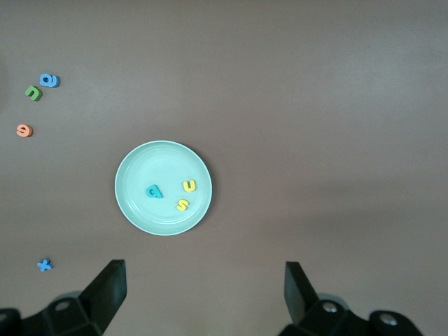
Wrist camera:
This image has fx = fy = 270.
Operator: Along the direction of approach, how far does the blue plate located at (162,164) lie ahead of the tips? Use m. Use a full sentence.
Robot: Looking down the gripper's axis, the fingertips are behind the blue plate located at (162,164) by 0.405 m.
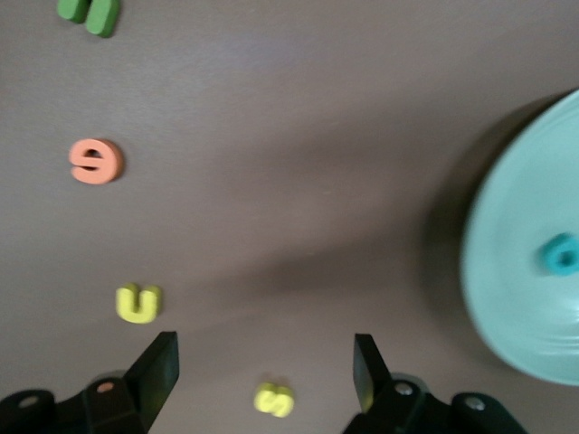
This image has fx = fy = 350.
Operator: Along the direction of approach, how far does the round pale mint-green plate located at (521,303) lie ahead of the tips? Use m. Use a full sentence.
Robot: Looking down the gripper's axis, the fingertips are behind the round pale mint-green plate located at (521,303) by 0.066 m.
